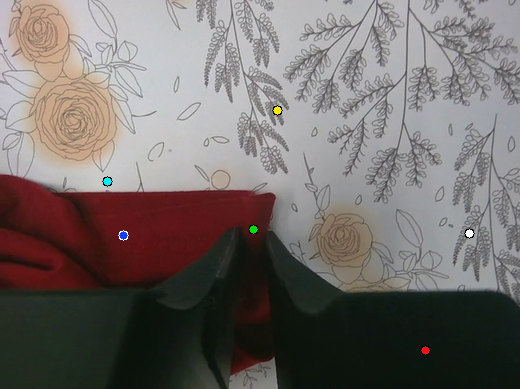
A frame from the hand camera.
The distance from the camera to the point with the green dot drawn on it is 148 mm.
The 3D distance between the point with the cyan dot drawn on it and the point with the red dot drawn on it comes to 155 mm.
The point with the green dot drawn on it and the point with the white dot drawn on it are 100 mm apart.
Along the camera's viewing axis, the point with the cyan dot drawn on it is 155 mm out.
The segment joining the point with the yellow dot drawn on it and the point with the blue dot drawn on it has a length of 93 mm.
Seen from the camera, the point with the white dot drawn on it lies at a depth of 146 mm.
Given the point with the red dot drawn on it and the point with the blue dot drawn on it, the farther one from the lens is the point with the blue dot drawn on it.
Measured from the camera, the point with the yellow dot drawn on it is 145 mm away.
